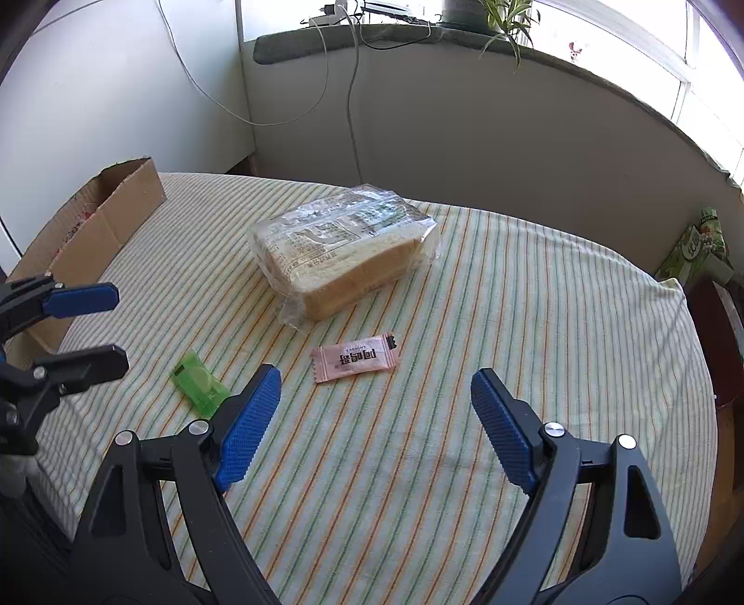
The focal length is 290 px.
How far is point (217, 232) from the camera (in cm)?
23.6
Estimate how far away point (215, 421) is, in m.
0.073
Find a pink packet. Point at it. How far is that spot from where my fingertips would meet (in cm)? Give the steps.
Where the fingertips would meet: pixel (375, 373), depth ≈ 12.9 cm
Pink packet: pixel (339, 360), depth ≈ 15.9 cm
Forward = object depth - fingertip depth = 15.9 - 12.9 = 3.0 cm
Right of the fingertips ≈ -2.0 cm
Down from the fingertips ≈ 0.1 cm
Straight-line distance = sqrt(forward^2 + right^2 + down^2) = sqrt(3.0^2 + (-2.0)^2 + 0.1^2) = 3.6 cm
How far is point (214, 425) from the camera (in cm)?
7.1
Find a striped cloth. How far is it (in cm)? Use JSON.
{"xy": [373, 494], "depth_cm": 11.4}
